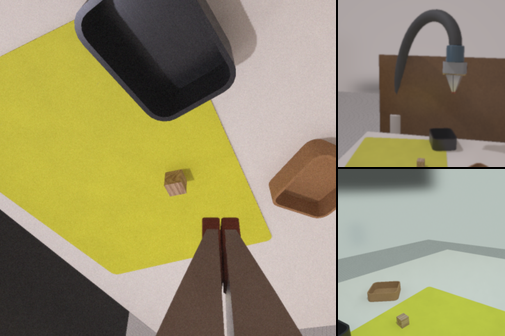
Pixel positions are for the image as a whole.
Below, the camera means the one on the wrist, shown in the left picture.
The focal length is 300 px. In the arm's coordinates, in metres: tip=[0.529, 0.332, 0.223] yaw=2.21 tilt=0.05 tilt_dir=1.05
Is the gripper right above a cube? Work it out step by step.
Cube: pixel (175, 183)
Spot straight below the gripper: (206, 35)
Error right in the picture ≈ -0.042 m
Error up in the picture ≈ -0.203 m
Picture right, in the arm's axes = (cos(yaw), sin(yaw)) = (cos(2.21), sin(2.21)) = (-0.597, 0.803)
Picture up, in the arm's axes = (-sin(yaw), cos(yaw)) = (-0.803, -0.597)
Move = error right × picture right + error up × picture up = -0.042 × (-0.597, 0.803) + (-0.203) × (-0.803, -0.597) = (0.188, 0.087) m
Goal = tip + move = (0.529, 0.332) + (0.188, 0.087) = (0.717, 0.419) m
Distance to move = √(0.188² + 0.087²) = 0.207 m
Lined up (within 0.02 m)? 0.207 ≥ 0.02, so no
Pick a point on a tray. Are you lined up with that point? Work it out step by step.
Tray: pixel (319, 179)
Spot straight below the gripper: (206, 35)
Error right in the picture ≈ 0.188 m
Error up in the picture ≈ -0.225 m
Picture right, in the arm's axes = (cos(yaw), sin(yaw)) = (cos(2.21), sin(2.21)) = (-0.597, 0.803)
Picture up, in the arm's axes = (-sin(yaw), cos(yaw)) = (-0.803, -0.597)
Move = error right × picture right + error up × picture up = 0.188 × (-0.597, 0.803) + (-0.225) × (-0.803, -0.597) = (0.068, 0.285) m
Goal = tip + move = (0.529, 0.332) + (0.068, 0.285) = (0.597, 0.617) m
Distance to move = √(0.068² + 0.285²) = 0.293 m
Lined up (within 0.02 m)? 0.293 ≥ 0.02, so no
